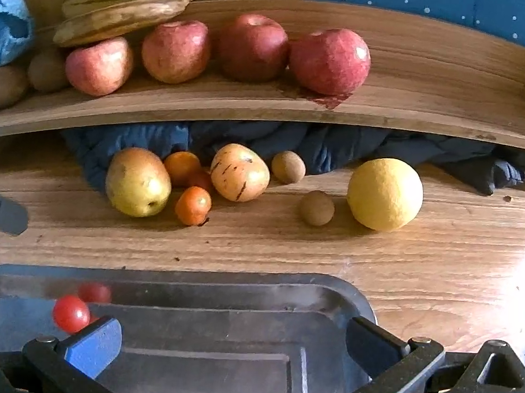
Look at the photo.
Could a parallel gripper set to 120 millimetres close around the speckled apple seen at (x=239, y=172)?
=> yes
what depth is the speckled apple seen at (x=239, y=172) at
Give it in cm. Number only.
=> 25.4
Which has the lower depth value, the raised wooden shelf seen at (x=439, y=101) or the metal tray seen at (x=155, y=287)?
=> metal tray
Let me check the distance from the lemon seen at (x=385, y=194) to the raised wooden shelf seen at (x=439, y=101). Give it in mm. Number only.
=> 140
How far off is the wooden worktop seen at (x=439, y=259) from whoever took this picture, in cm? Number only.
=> 23.6
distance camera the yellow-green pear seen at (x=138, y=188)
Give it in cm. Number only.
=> 24.7
